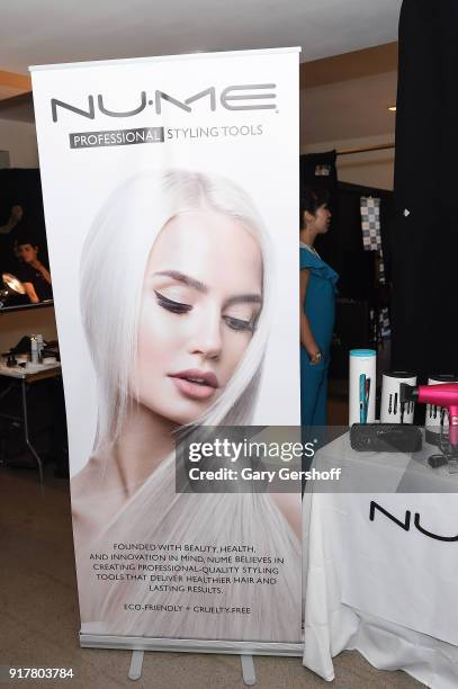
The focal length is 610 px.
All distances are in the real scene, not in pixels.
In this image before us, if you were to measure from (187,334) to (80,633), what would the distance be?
1084 millimetres

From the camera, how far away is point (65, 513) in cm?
307

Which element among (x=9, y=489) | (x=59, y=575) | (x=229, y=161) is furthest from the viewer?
(x=9, y=489)

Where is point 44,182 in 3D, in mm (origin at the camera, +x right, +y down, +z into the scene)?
(-520, -455, 1731)

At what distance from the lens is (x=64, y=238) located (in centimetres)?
176

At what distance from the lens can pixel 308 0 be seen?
2350mm

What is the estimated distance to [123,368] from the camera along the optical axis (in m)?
1.81

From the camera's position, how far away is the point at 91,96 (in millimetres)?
1669

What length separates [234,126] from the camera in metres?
1.65

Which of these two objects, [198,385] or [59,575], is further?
[59,575]

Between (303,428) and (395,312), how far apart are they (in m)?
0.58

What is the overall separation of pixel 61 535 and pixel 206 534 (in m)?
1.23

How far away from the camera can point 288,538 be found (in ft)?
6.10

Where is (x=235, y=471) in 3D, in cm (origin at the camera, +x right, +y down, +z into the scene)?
(2, 38, 185)

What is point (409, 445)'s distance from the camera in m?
1.76

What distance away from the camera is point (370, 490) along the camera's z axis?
172 centimetres

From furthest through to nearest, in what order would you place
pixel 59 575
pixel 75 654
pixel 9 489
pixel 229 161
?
1. pixel 9 489
2. pixel 59 575
3. pixel 75 654
4. pixel 229 161

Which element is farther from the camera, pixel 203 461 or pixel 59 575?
pixel 59 575

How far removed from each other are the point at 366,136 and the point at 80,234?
5.26 m

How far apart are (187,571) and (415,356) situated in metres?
1.12

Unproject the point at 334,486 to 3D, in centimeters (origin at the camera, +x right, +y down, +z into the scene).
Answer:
(30, 41, 177)

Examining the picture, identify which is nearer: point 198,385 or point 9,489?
point 198,385

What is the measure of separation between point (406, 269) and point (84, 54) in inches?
73.3
